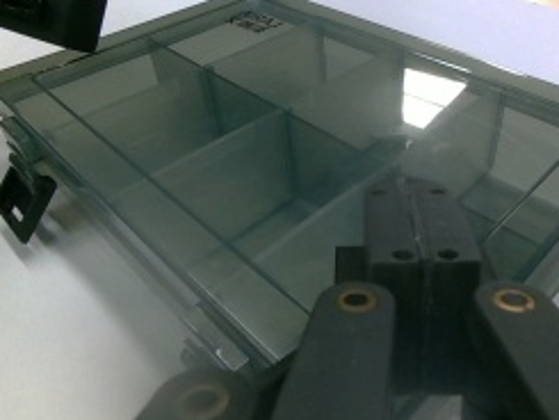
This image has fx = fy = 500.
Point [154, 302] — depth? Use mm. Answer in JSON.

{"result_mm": 169}

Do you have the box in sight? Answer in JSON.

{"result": true}

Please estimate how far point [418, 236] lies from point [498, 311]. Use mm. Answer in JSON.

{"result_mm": 21}

